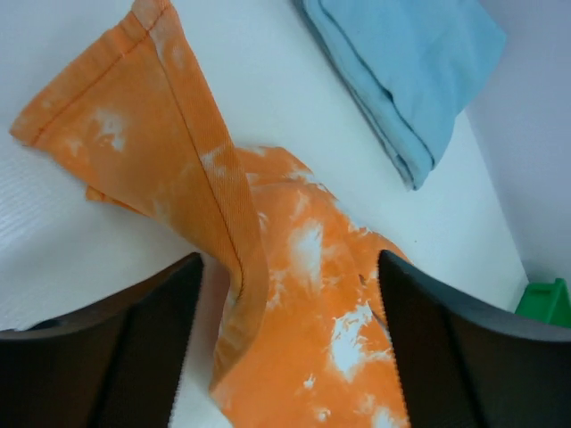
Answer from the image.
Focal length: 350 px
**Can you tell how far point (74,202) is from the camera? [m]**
The camera is 0.239 m from point (74,202).

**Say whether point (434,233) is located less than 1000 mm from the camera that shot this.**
yes

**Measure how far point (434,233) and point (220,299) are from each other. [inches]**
About 14.0 in.

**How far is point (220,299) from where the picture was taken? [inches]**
Around 11.7 in.

